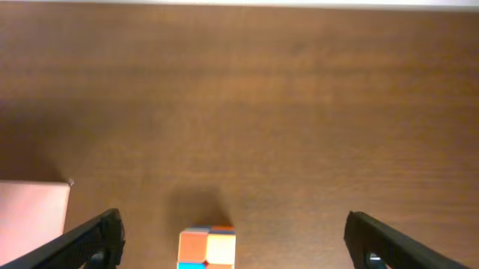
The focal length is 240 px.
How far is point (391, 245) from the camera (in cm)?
7.0
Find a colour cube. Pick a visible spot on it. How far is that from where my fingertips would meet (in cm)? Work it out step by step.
Where the fingertips would meet: pixel (236, 222), depth ≈ 9.5 cm
Colour cube: pixel (206, 242), depth ≈ 21.5 cm
Ahead = object depth − fingertip depth = 21.5 − 9.5 = 12.0 cm
Right of the fingertips ≈ -2.7 cm
Down from the fingertips ≈ 6.2 cm
Distance = √(ahead² + right² + down²) = √(12.0² + (-2.7)² + 6.2²) = 13.8 cm
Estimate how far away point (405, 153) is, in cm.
28.9
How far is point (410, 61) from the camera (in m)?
0.319
